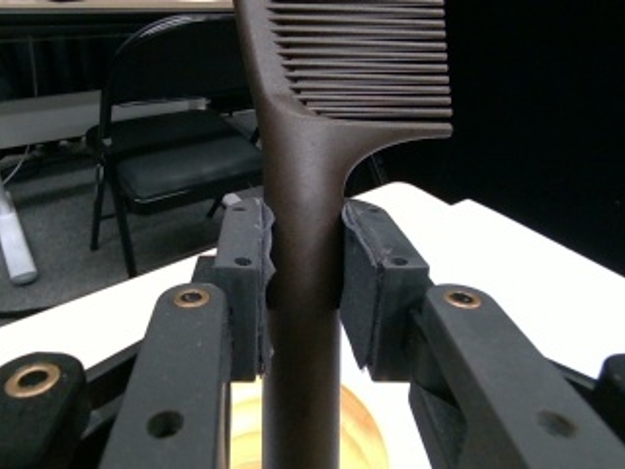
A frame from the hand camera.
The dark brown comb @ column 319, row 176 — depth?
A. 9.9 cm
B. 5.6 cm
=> A
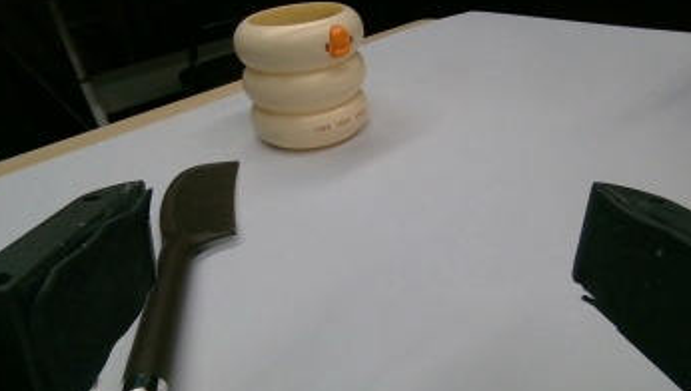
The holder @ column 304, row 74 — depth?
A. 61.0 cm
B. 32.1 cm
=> B
